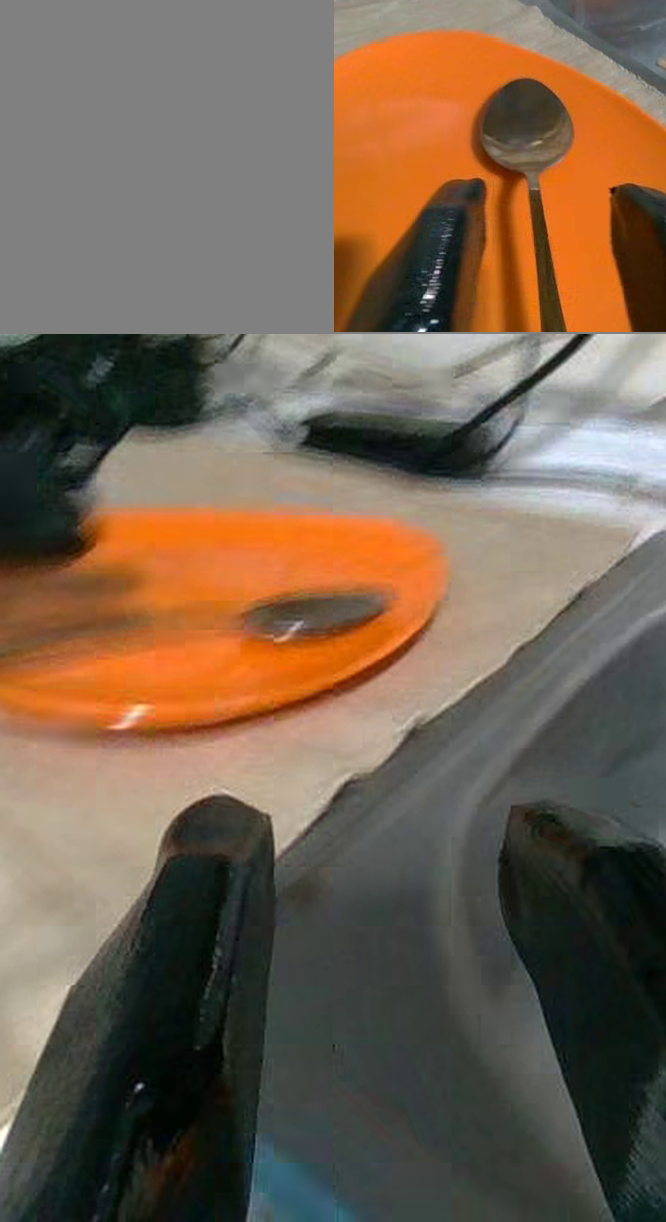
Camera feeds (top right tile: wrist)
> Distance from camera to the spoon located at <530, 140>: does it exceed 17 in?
No.
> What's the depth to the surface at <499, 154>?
181 mm.
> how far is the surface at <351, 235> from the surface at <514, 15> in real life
197 mm.
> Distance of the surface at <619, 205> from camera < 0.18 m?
Yes.
